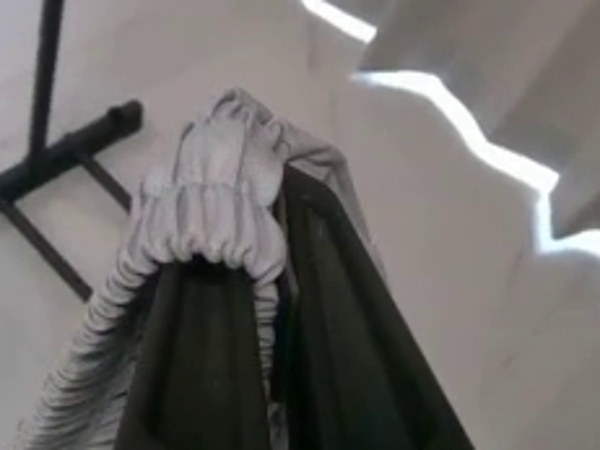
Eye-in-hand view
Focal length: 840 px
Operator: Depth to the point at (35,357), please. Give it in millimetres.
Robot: about 1036 mm
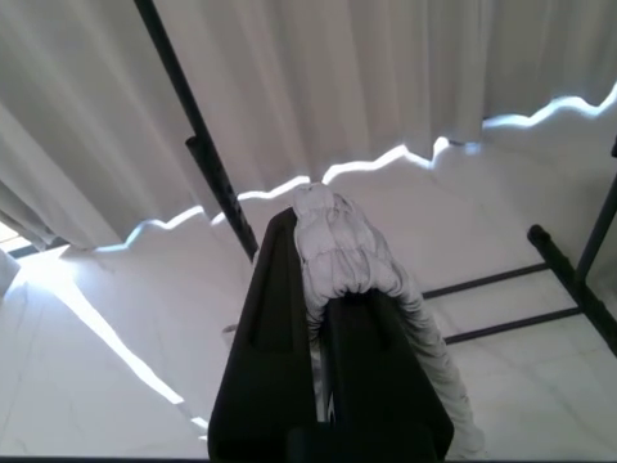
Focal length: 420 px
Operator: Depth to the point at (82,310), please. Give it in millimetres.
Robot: about 1461 mm
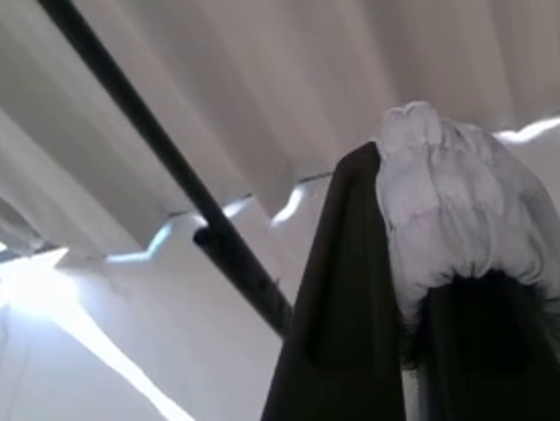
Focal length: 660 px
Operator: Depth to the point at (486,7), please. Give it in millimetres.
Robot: about 1280 mm
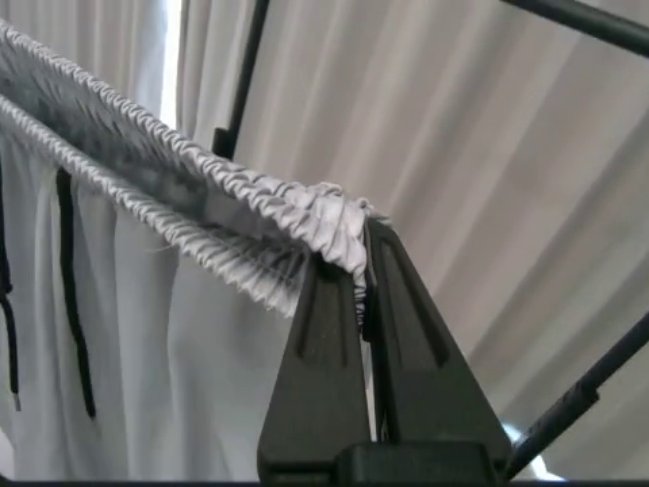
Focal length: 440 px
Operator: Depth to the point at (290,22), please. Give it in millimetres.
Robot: about 1508 mm
